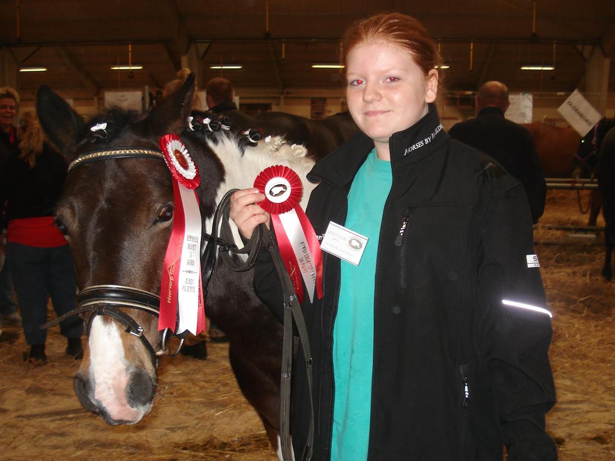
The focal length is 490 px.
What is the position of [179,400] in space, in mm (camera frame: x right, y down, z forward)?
(-1089, 1442, 4200)

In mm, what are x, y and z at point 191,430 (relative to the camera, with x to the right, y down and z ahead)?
(-864, 1493, 3694)

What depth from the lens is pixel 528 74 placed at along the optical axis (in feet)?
61.8

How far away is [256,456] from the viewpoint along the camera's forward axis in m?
3.28

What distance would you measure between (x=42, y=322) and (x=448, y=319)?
468 centimetres

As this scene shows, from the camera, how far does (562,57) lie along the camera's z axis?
1785 cm

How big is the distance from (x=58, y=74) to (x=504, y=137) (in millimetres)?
19198

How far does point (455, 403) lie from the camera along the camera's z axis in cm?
129

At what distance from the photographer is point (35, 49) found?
55.3 ft

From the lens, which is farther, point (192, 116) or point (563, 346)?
point (563, 346)

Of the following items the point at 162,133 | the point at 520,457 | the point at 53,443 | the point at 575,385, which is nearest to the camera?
the point at 520,457

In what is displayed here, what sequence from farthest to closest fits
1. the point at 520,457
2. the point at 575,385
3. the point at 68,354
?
the point at 68,354
the point at 575,385
the point at 520,457

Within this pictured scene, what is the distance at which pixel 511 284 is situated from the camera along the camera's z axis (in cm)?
124

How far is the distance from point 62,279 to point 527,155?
4.53 meters

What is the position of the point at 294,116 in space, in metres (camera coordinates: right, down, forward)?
(-0.13, -1.13, 4.90)

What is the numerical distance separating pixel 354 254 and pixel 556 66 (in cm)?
2008

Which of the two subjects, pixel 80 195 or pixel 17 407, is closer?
pixel 80 195

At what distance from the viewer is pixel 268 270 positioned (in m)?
1.66

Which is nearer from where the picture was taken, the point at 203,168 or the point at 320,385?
the point at 320,385

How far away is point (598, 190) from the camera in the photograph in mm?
9857

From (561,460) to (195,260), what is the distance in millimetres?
2845

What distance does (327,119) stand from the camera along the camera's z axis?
220 inches

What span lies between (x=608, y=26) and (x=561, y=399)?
1567 cm
